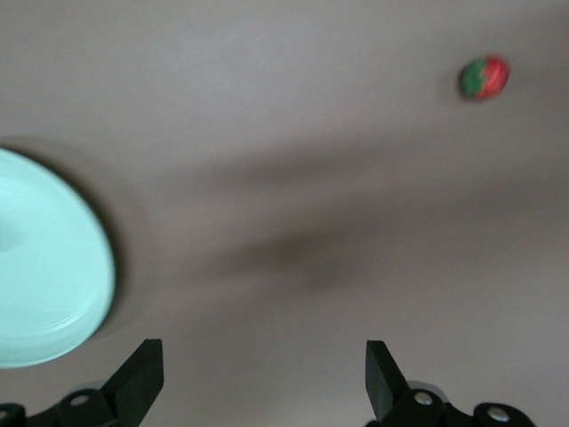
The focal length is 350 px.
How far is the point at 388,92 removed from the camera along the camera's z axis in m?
0.283

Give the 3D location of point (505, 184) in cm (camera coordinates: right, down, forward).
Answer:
(19.8, -3.0, 31.1)

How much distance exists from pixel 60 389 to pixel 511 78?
1.688 feet

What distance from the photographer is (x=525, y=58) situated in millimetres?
280

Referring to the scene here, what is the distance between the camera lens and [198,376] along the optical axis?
35.3cm

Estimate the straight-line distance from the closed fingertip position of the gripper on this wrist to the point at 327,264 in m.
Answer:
0.168

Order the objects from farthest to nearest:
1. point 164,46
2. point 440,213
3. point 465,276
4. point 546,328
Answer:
point 546,328
point 465,276
point 440,213
point 164,46

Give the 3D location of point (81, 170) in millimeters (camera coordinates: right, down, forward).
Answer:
(-174, -40, 289)

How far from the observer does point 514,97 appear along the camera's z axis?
289 millimetres

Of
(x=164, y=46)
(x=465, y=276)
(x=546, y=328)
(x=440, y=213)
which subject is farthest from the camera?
(x=546, y=328)

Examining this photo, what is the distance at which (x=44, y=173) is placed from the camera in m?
0.270

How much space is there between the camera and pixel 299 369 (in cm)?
35.7

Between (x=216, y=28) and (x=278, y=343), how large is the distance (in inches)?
11.37

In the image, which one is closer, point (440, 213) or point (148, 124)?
point (148, 124)

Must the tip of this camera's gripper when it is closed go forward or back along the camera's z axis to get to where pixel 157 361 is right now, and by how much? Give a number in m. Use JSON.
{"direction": "back", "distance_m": 0.019}

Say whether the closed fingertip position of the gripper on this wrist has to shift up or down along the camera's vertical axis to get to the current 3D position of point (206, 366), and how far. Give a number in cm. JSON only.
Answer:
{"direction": "down", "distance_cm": 9.0}

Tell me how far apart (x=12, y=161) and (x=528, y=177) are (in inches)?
17.29

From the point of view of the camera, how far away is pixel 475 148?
300 millimetres

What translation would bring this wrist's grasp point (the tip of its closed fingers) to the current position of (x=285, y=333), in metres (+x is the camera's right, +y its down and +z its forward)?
(0.009, 0.053, 0.179)

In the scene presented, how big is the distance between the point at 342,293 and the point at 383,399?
21.3 cm

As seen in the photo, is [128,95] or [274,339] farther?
[274,339]

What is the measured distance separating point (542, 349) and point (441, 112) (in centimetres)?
28.0

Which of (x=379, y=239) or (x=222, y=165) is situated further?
(x=379, y=239)

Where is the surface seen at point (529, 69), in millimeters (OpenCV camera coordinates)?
(201, -122, 283)

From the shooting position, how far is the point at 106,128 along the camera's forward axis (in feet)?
0.919

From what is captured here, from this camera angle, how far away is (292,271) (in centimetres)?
32.5

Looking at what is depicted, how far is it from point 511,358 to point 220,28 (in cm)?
43.0
